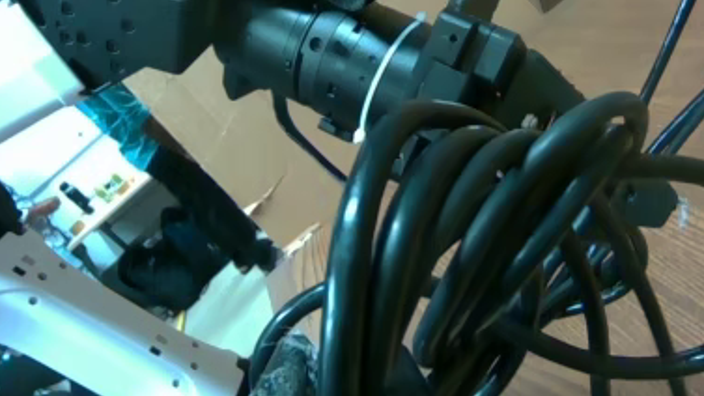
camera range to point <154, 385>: 427 millimetres.
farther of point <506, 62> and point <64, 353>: Point <64, 353>.
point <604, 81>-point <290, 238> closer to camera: Point <604, 81>.
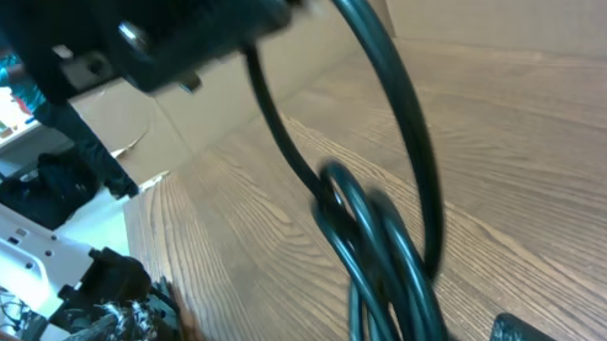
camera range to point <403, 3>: 966 millimetres.
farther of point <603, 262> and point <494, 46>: Point <494, 46>.
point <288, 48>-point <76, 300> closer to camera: Point <76, 300>.
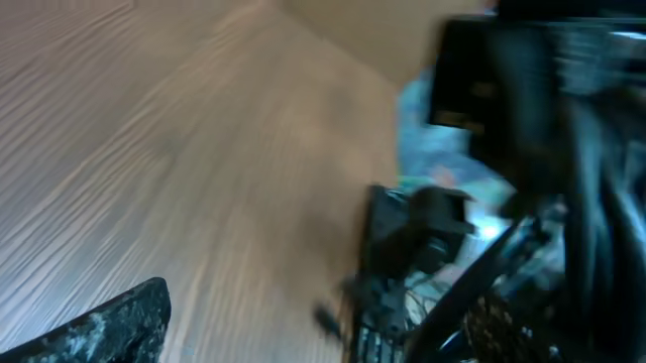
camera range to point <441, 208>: 375 millimetres.
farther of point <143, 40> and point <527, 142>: Point <143, 40>.
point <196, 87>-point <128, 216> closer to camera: Point <128, 216>.
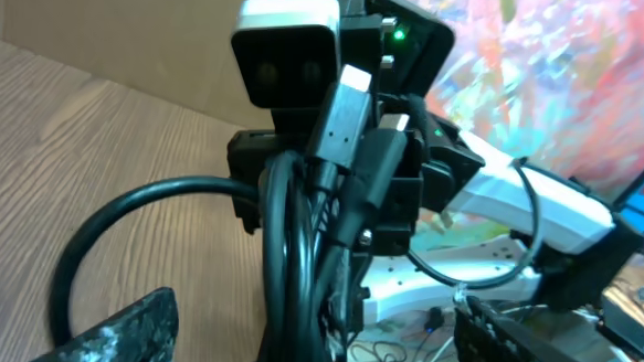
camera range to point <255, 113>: 845 millimetres.
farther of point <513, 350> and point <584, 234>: Point <584, 234>.
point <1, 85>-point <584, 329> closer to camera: Point <1, 85>.
